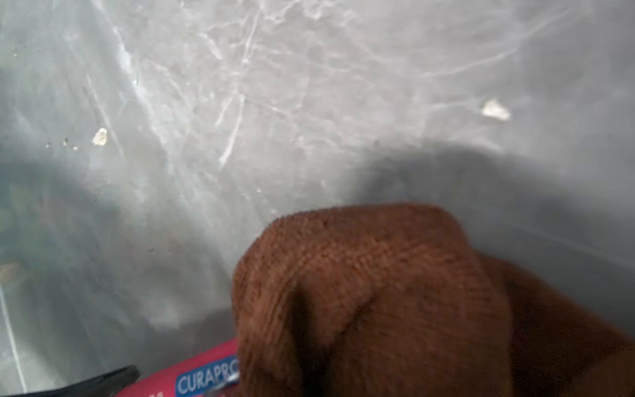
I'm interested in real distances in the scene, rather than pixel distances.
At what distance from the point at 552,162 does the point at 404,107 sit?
3.5cm

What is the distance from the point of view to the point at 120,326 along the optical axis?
150 mm

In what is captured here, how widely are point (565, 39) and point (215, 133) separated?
0.104 metres

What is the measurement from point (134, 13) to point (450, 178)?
149 millimetres

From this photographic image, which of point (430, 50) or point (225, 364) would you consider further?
point (225, 364)

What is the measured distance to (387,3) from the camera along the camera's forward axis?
9.5 centimetres

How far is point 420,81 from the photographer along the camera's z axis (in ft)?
0.306

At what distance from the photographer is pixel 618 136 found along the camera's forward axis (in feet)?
0.260

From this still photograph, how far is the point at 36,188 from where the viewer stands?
18.1 centimetres

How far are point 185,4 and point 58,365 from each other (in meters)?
0.196

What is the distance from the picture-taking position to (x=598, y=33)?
0.260ft

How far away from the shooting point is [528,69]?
84mm

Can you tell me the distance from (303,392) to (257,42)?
10.1 centimetres

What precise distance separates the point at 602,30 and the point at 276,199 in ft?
0.293

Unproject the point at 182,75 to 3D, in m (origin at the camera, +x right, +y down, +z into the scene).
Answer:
(-0.057, -0.048, 0.129)

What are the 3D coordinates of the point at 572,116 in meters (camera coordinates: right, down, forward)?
(0.056, -0.018, 0.082)

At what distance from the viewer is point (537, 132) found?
0.084 meters

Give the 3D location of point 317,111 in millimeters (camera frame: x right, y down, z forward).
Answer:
(0, -26, 105)

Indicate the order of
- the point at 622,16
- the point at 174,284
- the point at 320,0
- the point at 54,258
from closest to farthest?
the point at 622,16 → the point at 320,0 → the point at 174,284 → the point at 54,258

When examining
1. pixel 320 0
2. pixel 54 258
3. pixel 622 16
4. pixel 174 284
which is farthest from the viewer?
pixel 54 258

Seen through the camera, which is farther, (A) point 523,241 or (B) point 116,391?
(B) point 116,391

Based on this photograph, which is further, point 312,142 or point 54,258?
point 54,258

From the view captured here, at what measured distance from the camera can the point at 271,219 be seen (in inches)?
4.49
